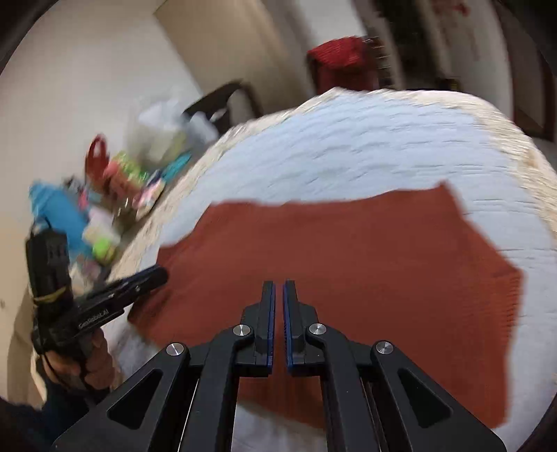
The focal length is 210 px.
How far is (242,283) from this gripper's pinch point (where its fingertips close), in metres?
0.07

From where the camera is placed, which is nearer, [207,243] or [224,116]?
[207,243]

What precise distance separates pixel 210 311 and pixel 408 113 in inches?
17.22

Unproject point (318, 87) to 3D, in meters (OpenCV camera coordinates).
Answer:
(0.215, -0.756, 0.906)

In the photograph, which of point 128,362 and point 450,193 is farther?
point 128,362

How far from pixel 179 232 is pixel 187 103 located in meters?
1.10

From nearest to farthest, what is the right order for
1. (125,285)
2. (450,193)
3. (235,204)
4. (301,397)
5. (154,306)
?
(301,397) < (450,193) < (125,285) < (154,306) < (235,204)

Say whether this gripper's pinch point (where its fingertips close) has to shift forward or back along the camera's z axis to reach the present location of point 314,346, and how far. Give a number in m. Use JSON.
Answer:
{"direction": "back", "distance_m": 0.055}

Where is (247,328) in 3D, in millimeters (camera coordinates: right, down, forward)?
(-12, 38, 79)

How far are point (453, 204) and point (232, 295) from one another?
8.56 inches

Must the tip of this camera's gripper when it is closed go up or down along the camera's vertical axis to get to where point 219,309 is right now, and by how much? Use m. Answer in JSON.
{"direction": "down", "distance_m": 0.031}

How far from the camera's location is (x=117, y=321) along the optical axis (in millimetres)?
248

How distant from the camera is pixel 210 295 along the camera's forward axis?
193mm

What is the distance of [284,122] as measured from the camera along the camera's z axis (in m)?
0.49

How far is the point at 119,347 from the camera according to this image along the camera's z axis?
0.21 m

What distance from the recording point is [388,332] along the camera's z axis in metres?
0.12

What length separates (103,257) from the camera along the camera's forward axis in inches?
17.47

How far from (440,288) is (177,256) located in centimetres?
28.5

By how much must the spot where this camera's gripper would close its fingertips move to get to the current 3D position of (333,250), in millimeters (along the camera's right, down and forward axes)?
(47, -22, 49)

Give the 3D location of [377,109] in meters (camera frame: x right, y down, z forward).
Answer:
(0.204, -0.255, 0.349)

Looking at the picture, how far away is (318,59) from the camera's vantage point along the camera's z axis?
0.77 m

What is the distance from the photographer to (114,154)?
71.8 cm

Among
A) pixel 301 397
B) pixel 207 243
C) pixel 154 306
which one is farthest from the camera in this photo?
pixel 207 243

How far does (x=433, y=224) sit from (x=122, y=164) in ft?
3.39

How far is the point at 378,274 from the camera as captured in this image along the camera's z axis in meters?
0.15

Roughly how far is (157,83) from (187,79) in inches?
8.88

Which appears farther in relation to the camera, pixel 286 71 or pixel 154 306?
pixel 286 71
